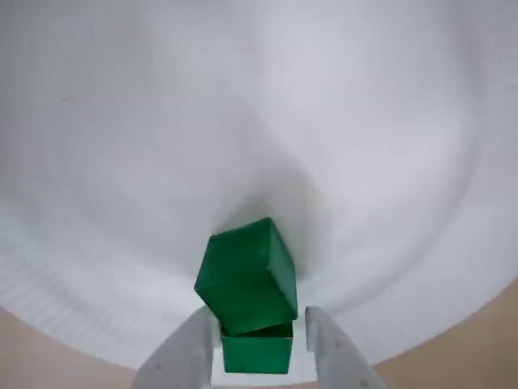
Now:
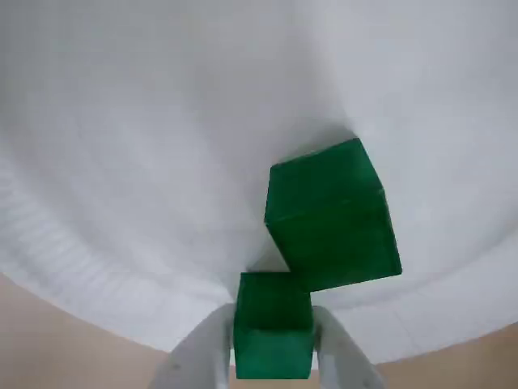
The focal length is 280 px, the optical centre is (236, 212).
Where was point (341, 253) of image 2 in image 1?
moved
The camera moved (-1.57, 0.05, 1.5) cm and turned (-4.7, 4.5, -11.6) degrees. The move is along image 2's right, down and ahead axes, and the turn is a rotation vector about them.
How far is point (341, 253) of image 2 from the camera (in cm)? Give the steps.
Match in image 1: it moved, so can't triangulate
Depth ≈ 7.1 cm
